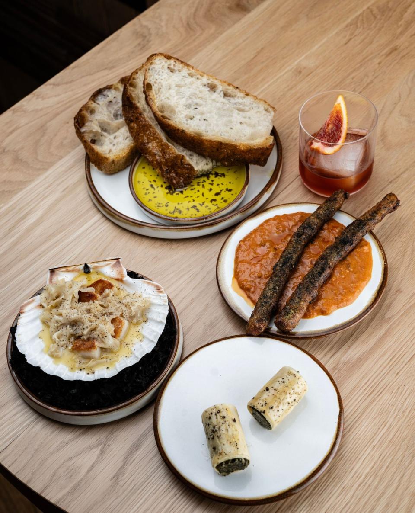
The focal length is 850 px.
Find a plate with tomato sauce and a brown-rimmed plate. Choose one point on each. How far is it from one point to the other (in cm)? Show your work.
Plate with tomato sauce: at (267, 249), depth ≈ 82.7 cm
Brown-rimmed plate: at (140, 223), depth ≈ 87.0 cm
Difference across the image ≈ 12.9 cm
Depth difference = 87.0 - 82.7 = 4.3 cm
Total distance = √(difference across the image² + depth difference²) = √(12.9² + 4.3²) = 13.6 cm
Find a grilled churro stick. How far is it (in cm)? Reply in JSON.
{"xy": [291, 261], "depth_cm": 79.1}
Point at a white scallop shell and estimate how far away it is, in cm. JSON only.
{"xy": [131, 284], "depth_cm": 77.9}
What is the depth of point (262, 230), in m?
0.839
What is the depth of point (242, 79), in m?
1.024
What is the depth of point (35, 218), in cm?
91.4
